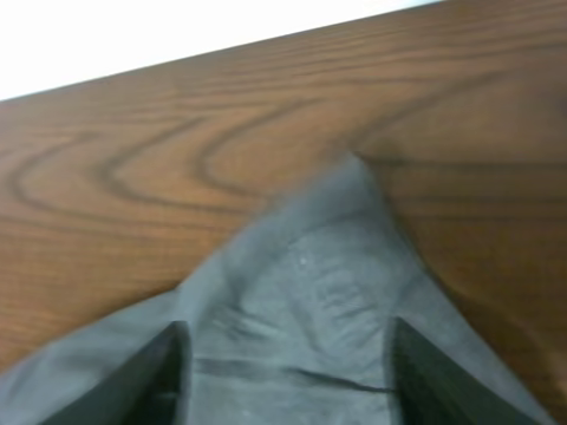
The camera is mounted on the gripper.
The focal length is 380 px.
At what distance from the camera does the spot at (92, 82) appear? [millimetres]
359 mm.

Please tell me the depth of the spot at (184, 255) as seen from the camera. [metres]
0.26 m.

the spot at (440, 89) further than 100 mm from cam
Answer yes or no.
Yes.

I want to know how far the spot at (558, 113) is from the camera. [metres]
0.20 m.

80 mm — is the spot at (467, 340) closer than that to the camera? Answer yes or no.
No.

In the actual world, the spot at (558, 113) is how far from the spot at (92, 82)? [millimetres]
370 mm.

